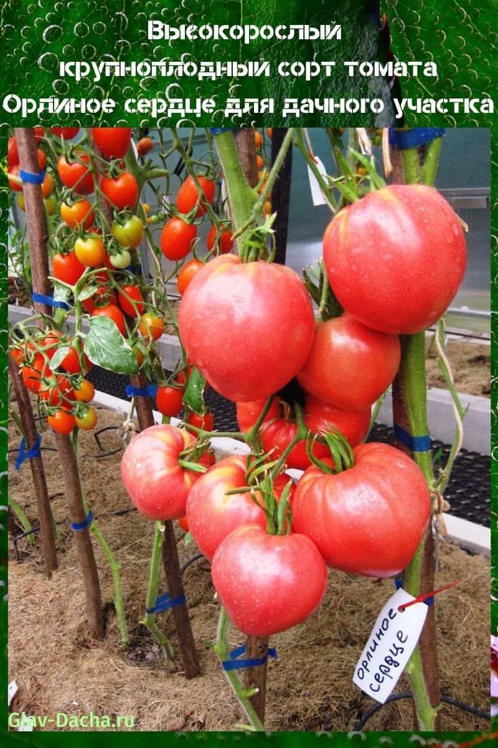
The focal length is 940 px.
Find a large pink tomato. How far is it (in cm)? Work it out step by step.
Pixel: (246, 326)
Edge pixels: (226, 254), (265, 396)
Size in the image = √((265 - 226)² + (396 - 254)²) = 147 px
True size ≈ 10.4 cm
Depth = focal length × true size / size in the image = 940 × 10.4 / 147 = 66.5 cm
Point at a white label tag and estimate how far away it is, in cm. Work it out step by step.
Pixel: (389, 646)
Edge pixels: (369, 695), (411, 594)
Size in the image = √((411 - 369)² + (695 - 594)²) = 109 px
True size ≈ 9.0 cm
Depth = focal length × true size / size in the image = 940 × 9.0 / 109 = 77.6 cm
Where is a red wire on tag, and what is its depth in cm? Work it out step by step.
Pixel: (427, 595)
Edge pixels: (398, 609), (460, 580)
Size in the image = √((460 - 398)² + (609 - 580)²) = 68 px
True size ≈ 5.6 cm
Depth = focal length × true size / size in the image = 940 × 5.6 / 68 = 77.4 cm
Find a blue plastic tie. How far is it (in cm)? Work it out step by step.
Pixel: (414, 136)
Edge pixels: (389, 139), (444, 131)
Size in the image = √((444 - 389)² + (139 - 131)²) = 56 px
True size ≈ 4.4 cm
Depth = focal length × true size / size in the image = 940 × 4.4 / 56 = 73.9 cm
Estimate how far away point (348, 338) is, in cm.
69.0
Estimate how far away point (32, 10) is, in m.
0.80
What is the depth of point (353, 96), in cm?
79.5
